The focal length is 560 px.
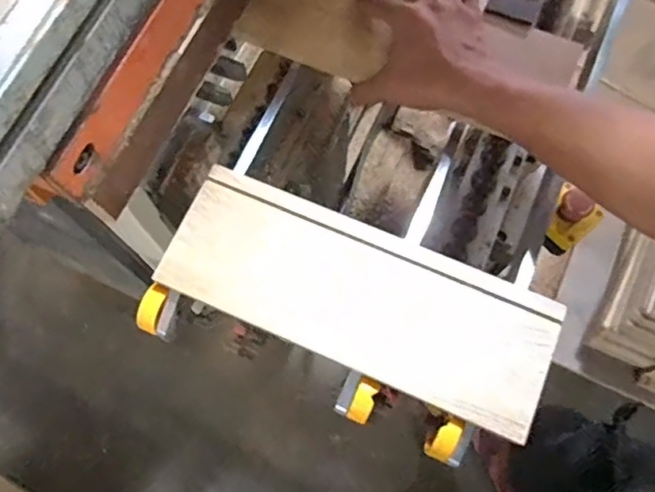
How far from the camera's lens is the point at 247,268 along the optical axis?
1.519 feet

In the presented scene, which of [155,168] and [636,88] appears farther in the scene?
[636,88]

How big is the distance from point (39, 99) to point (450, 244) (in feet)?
1.04

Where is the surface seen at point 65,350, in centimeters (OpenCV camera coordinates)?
(-70.6, 28.1, 147.1)

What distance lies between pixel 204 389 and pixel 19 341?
0.56 meters

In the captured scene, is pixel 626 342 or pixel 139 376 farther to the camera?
pixel 139 376

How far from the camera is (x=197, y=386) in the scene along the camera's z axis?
4.504 ft

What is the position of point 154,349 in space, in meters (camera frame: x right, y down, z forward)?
(-0.444, 0.265, 1.408)

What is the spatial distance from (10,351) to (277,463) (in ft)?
2.61

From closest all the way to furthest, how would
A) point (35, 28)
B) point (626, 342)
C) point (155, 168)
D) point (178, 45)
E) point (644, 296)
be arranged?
point (35, 28) < point (178, 45) < point (155, 168) < point (644, 296) < point (626, 342)

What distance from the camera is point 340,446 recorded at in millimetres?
1323

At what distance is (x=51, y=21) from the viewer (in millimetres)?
305

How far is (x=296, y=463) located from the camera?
1315 millimetres

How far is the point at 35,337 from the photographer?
149.0 cm

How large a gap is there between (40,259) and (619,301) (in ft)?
4.48

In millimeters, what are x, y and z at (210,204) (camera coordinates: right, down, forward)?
(-102, -36, 480)

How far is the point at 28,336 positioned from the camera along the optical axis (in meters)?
1.49

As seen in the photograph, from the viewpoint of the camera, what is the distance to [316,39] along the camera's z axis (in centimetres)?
54.1

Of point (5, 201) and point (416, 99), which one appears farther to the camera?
point (416, 99)

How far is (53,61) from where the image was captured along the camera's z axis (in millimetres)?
318

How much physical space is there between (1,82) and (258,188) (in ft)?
0.75

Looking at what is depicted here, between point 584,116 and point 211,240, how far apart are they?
0.30m

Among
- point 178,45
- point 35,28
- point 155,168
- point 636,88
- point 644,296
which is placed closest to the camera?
point 35,28
